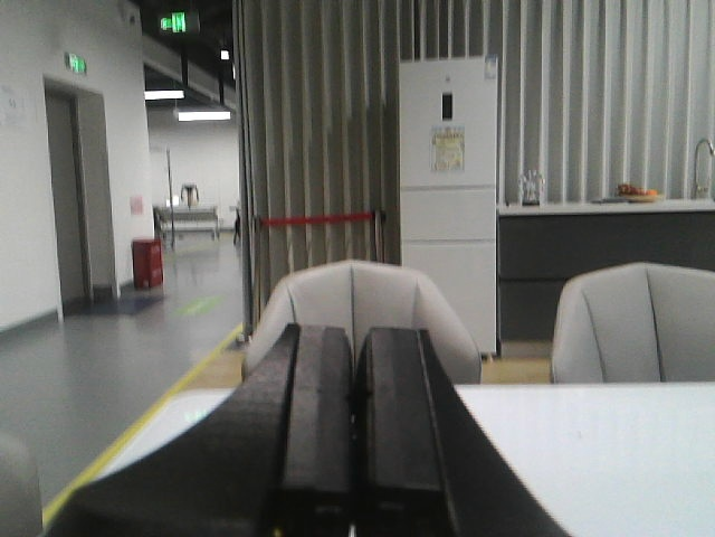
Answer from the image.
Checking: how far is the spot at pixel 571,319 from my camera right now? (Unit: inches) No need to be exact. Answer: 42 inches
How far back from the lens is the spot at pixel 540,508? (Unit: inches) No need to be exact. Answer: 3 inches
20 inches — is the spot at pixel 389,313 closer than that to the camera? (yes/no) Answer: no
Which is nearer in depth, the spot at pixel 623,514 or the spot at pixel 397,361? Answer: the spot at pixel 397,361
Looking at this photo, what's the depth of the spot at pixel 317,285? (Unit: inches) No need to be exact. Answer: 48 inches
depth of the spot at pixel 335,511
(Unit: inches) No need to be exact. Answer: 3 inches
